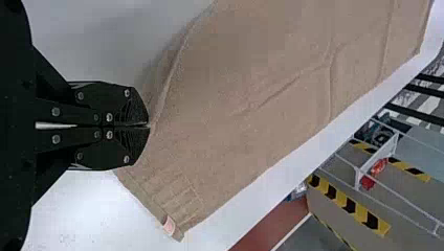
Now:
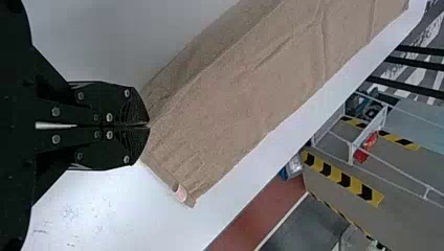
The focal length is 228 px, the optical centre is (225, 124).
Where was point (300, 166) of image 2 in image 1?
[304, 187]
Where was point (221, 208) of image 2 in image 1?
[219, 236]
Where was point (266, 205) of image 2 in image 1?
[267, 224]
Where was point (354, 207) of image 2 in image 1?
[359, 235]
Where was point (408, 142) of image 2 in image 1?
[419, 172]
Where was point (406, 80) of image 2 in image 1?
[419, 107]
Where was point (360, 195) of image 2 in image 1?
[366, 223]
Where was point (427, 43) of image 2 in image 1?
[442, 72]
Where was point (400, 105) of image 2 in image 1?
[412, 132]
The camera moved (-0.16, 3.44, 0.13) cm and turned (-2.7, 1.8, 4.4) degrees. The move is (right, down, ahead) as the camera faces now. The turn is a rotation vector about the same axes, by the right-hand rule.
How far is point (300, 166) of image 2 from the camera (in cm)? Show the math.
Same point in image 1: (304, 187)
Lens distortion: small
With the camera's turn undone = (304, 187) rotated by (2.7, -1.8, -4.4) degrees = (299, 169)
Parallax in y = 169 − 166 = 3 px, too small to triangulate
Depth by eye ≈ 217.8 cm
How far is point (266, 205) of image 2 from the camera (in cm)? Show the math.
Same point in image 1: (267, 224)
Lens distortion: small
With the camera's turn undone = (267, 224) rotated by (2.7, -1.8, -4.4) degrees = (266, 208)
Parallax in y = 208 − 205 = 3 px, too small to triangulate
Depth by eye ≈ 241.7 cm
